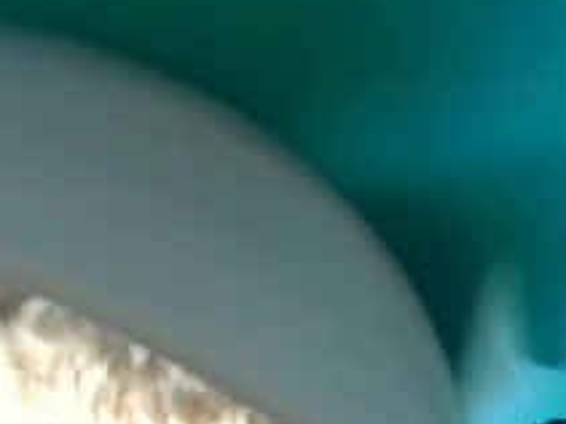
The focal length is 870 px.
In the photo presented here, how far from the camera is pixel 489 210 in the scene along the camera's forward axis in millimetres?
92

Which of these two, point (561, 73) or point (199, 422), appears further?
point (199, 422)

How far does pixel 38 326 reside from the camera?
0.340 feet

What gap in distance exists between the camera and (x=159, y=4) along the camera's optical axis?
8.7 centimetres

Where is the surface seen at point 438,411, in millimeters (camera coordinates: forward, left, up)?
(101, -18, -23)

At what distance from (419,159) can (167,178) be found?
0.026m

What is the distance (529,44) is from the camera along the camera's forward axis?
8.3 cm

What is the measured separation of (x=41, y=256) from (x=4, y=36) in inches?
0.89

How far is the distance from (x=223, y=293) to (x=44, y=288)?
19mm

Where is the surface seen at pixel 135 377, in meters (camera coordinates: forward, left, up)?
(0.104, 0.015, -0.018)

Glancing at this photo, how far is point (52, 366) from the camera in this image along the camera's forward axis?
0.347ft

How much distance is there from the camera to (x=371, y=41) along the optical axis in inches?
3.36

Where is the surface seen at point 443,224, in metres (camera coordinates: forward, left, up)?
(0.094, -0.018, -0.001)

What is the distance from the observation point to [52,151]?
9.5 cm

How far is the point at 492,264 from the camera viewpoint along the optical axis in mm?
96

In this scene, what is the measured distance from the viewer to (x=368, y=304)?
9.6 cm

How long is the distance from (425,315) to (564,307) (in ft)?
0.053
